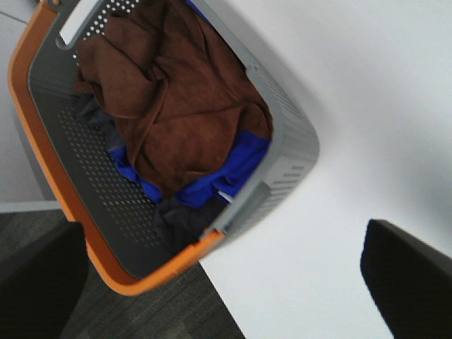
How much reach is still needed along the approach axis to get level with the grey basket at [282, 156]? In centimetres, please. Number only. 18.1
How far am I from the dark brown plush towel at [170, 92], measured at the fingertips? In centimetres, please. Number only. 39.3
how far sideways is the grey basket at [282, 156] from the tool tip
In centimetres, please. right 5.4
